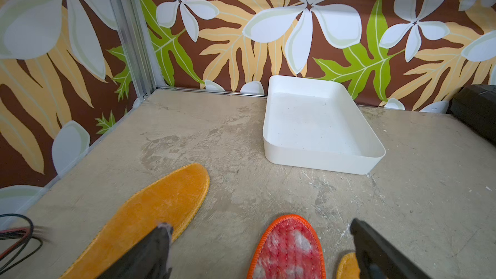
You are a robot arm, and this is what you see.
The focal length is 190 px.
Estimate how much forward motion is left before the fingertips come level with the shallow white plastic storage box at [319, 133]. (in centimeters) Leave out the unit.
26.2
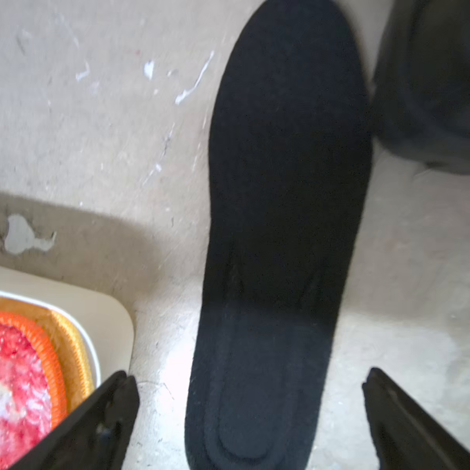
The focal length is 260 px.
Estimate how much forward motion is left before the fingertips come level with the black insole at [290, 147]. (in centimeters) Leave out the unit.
7.1
